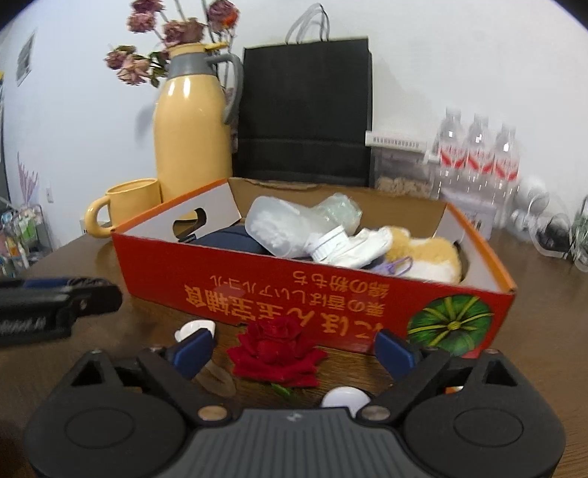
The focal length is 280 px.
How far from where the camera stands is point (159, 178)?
0.44m

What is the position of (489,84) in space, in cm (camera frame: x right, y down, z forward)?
(40.7, -34.1, 40.8)

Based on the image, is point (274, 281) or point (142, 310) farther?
point (142, 310)

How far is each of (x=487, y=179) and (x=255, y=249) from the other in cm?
47.9

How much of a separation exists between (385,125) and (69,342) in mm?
628

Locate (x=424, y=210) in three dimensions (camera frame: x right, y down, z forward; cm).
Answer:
(17.6, -4.1, 34.5)

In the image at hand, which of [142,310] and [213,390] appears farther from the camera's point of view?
[142,310]

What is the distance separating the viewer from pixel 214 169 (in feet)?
1.46

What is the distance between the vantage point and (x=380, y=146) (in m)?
0.41

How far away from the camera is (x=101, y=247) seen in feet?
1.18

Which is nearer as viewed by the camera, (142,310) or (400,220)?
(142,310)

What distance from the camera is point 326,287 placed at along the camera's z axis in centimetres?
16.9

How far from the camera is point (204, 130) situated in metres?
0.41

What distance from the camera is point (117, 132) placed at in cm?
77.6

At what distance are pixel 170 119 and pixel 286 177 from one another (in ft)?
0.80

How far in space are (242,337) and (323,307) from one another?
0.184ft

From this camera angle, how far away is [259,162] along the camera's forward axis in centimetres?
53.6

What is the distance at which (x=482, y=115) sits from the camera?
42.3cm

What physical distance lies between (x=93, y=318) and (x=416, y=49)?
0.69m

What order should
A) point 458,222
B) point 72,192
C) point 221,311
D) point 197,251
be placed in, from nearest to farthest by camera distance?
point 197,251
point 221,311
point 458,222
point 72,192

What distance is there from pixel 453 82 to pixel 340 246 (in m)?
0.50

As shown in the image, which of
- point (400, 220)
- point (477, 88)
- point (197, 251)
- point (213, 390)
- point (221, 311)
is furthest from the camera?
point (477, 88)

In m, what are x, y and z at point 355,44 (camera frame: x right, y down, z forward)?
(0.104, -0.341, 0.386)
